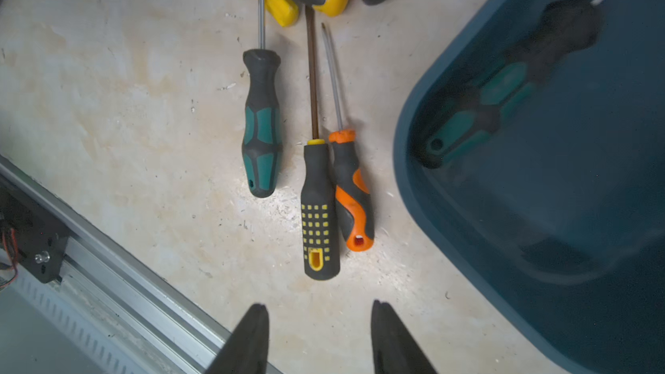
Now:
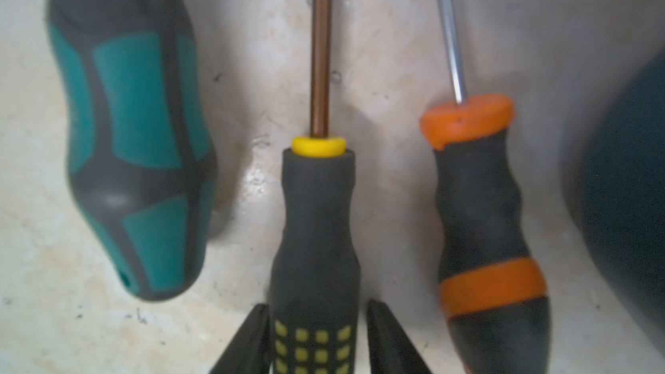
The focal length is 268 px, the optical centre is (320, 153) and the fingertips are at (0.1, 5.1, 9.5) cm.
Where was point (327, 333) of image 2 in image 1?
[318, 206]
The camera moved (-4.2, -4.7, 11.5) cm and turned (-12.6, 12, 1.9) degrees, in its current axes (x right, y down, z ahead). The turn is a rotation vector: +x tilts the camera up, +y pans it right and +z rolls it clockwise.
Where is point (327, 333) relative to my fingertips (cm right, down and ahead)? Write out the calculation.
In image 1: (318, 206)
Lens distortion: small
Without the rotation = (318, 206) rotated by (12.6, -12, -1.9) degrees = (262, 148)
Disparity in y = 148 - 333 = -185 px
Pixels from centre = 148 - 153 = -5 px
Depth = (focal length · move down - pixels from centre · move ahead) / disparity = (268 · (-4.7) - (-5) · 11.5) / (-185) = (-1259.6 - (-57.5)) / (-185) = -1202.1 / (-185) = 6.5 cm
Right of the camera ≈ 0.2 cm
Down from the camera ≈ 4.0 cm
From the fingertips = (right, down, depth) - fingertips = (0.2, 4.0, 6.5) - (0.1, 5.1, 9.5) = (0.1, -1.1, -3.0) cm
Would the fingertips close on that exact spot? no
